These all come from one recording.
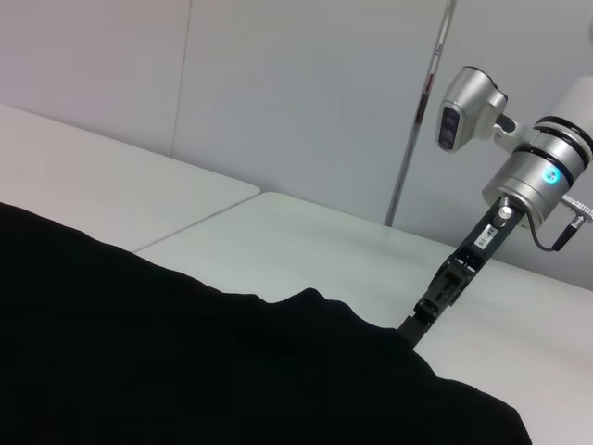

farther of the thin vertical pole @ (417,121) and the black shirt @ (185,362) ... thin vertical pole
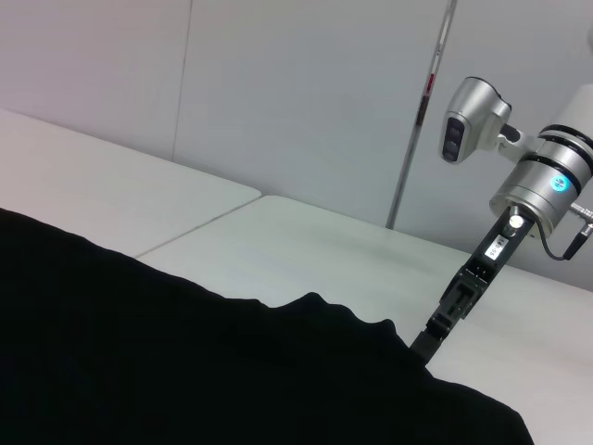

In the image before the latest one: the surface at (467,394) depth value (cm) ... 44.0
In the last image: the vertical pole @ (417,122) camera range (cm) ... 81.4
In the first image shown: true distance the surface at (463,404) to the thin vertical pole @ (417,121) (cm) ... 48.6
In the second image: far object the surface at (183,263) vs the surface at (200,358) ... surface at (183,263)
